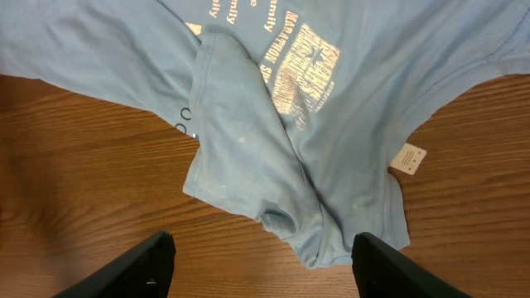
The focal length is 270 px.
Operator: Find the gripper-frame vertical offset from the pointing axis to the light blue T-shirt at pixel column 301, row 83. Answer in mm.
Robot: up by 19
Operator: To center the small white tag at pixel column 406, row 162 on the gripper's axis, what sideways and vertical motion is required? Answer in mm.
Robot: right by 136 and down by 48
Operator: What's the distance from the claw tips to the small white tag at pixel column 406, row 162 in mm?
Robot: 213
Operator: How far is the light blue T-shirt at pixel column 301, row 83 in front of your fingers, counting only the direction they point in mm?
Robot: 198
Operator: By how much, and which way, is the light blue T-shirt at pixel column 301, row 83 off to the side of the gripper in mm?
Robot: right by 37
